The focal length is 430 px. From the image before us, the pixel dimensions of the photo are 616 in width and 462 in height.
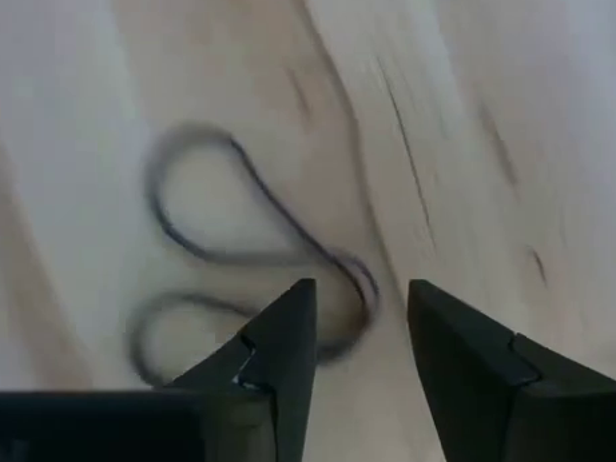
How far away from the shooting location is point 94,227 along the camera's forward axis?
0.13 metres

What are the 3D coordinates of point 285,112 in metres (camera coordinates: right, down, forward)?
(-0.006, -0.034, 0.124)

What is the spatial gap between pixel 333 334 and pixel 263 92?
0.07 metres

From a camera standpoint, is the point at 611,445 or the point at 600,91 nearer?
the point at 611,445

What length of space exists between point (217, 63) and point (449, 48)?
2.60 inches

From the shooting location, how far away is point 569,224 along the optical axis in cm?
11.9

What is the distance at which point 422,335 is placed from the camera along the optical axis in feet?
0.30

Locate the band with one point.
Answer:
(219,245)

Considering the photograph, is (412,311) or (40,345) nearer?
(412,311)

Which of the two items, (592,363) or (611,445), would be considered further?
(592,363)

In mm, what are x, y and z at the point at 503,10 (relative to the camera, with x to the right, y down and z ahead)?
(55, -62, 118)

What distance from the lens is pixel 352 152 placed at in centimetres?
12.3

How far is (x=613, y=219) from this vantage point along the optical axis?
4.63 inches

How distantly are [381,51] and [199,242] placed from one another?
0.07 meters

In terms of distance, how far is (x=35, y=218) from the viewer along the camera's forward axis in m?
0.13

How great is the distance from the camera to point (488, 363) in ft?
0.21

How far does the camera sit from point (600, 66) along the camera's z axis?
0.12 meters

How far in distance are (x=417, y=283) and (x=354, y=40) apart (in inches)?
2.77
